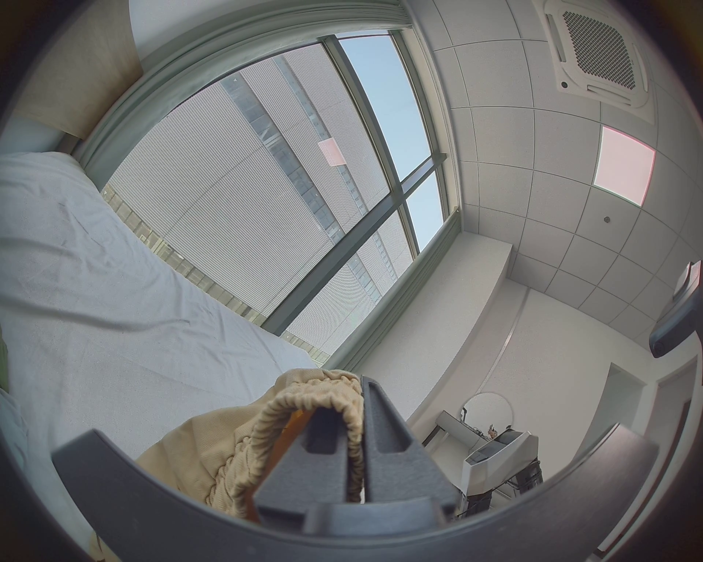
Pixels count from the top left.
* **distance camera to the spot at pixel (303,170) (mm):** 1127
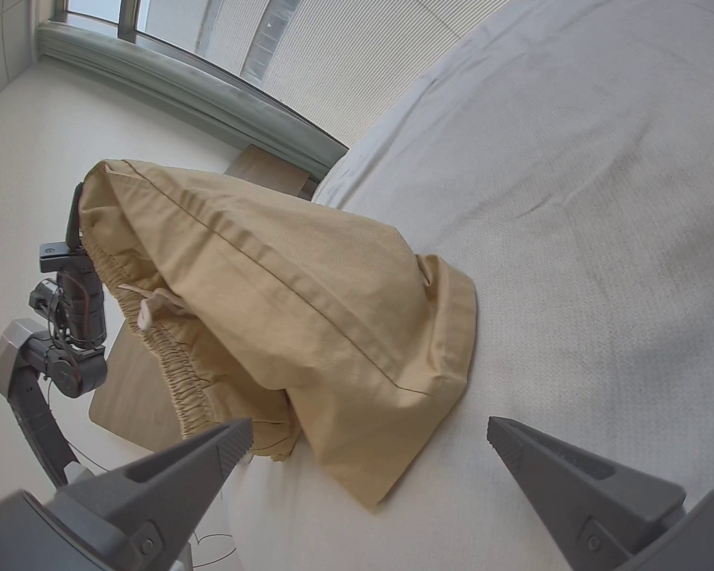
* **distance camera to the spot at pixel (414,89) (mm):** 690
